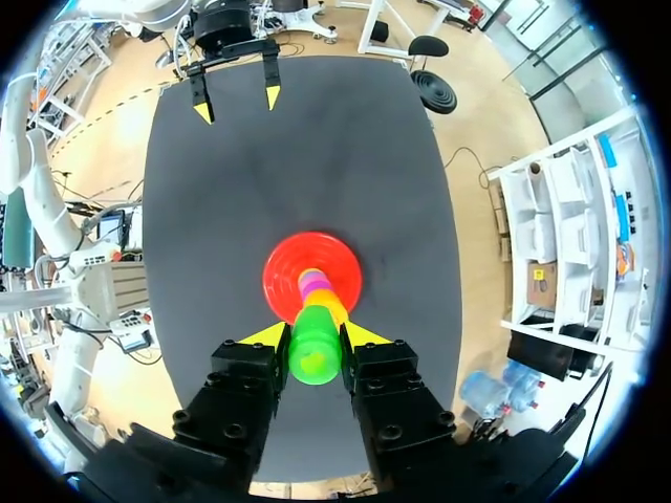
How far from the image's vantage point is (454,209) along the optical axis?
3.949 ft

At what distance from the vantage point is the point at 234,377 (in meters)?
0.07

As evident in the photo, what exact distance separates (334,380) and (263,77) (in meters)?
0.69

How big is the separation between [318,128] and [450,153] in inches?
49.07

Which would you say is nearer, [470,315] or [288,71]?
[288,71]

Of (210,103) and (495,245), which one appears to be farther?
(495,245)

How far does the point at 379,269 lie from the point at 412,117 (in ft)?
1.15

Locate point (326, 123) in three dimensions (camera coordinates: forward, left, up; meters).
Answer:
(0.405, -0.007, 0.249)

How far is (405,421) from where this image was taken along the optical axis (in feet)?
0.15

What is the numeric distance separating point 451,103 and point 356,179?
1.02 metres

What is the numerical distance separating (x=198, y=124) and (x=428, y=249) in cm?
56.5

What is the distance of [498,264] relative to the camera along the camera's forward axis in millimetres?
1190

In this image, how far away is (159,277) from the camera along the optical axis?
36.8cm

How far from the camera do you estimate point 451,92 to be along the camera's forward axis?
2.847 feet

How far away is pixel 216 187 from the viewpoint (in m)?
0.39

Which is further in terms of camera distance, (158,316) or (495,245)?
(495,245)

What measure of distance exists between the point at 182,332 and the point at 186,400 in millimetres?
191

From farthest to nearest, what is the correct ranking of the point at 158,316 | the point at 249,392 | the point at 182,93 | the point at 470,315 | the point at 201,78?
the point at 470,315, the point at 182,93, the point at 158,316, the point at 201,78, the point at 249,392

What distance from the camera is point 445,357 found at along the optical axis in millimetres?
393

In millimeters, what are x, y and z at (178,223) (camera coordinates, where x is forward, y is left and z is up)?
(377, 290, 43)

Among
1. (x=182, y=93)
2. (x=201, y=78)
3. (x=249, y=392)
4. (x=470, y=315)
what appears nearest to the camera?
(x=249, y=392)

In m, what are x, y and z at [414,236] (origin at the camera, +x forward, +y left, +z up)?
(0.404, -0.177, 0.017)

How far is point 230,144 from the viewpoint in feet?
1.29
